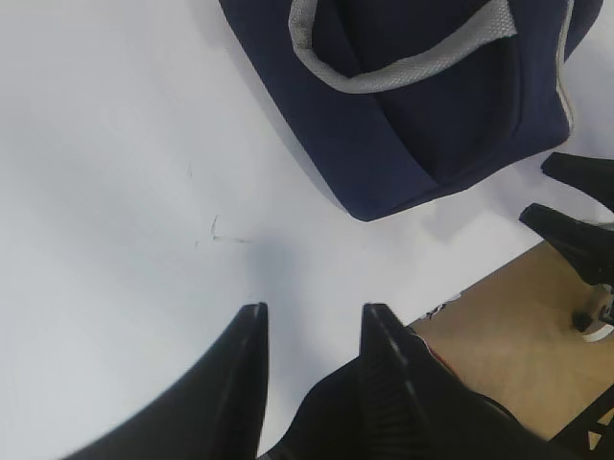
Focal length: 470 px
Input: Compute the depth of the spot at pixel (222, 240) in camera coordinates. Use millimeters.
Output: Around 381 millimeters.
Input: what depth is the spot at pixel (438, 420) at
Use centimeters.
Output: Its depth is about 7.0 centimeters.
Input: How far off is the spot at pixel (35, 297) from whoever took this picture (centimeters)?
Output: Estimated at 34.0 centimeters.
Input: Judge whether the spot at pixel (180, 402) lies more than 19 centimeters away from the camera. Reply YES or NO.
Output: NO
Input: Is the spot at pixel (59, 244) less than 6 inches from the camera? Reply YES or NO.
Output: NO
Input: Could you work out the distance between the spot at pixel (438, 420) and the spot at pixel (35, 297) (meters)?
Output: Roughly 0.345 meters in a straight line.
